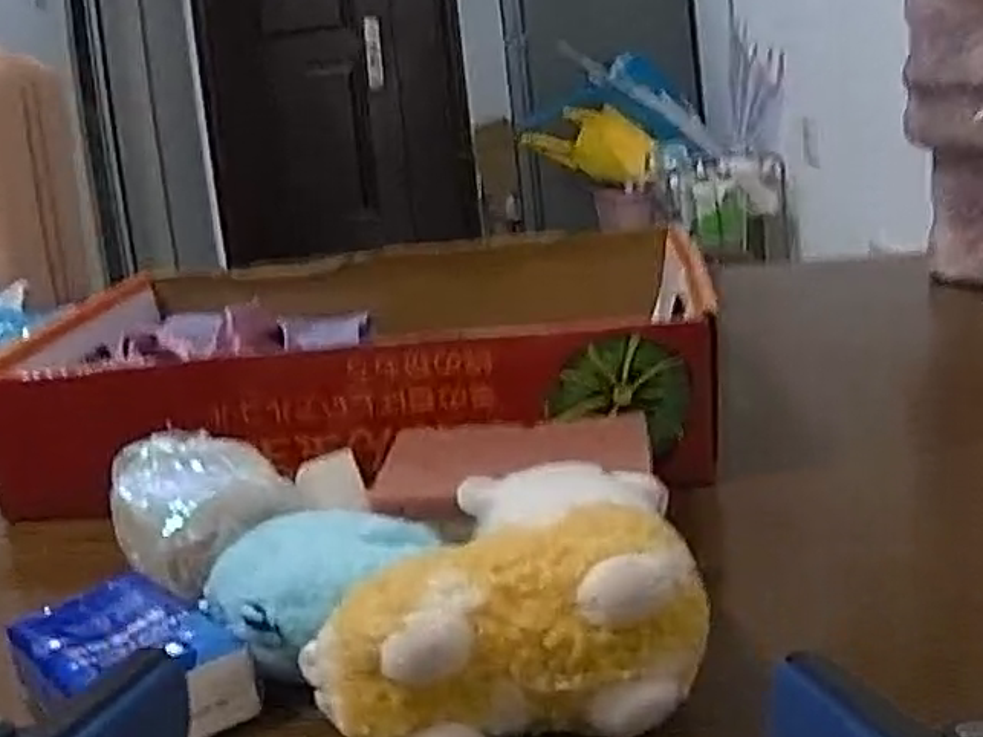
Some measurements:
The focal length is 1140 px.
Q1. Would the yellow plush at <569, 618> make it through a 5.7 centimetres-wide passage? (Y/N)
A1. N

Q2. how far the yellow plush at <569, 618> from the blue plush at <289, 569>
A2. 9.7 centimetres

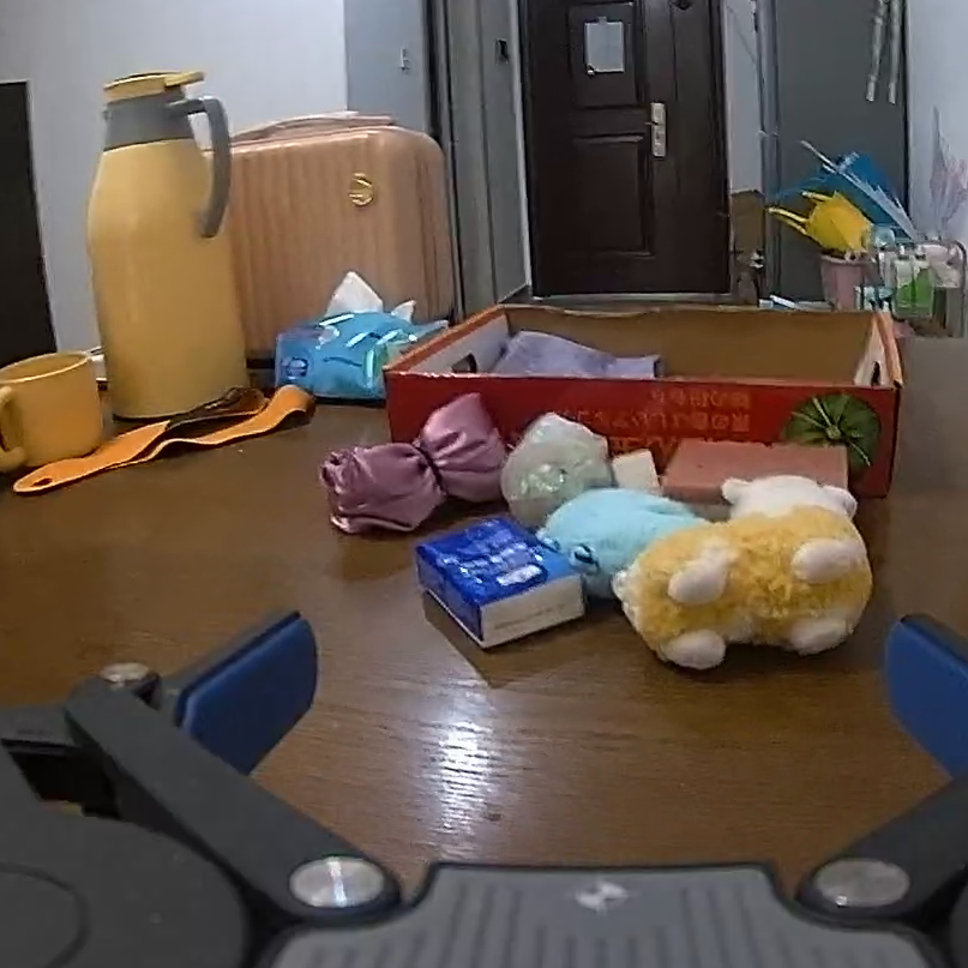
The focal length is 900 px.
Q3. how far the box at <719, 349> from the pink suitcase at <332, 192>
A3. 40.4 centimetres

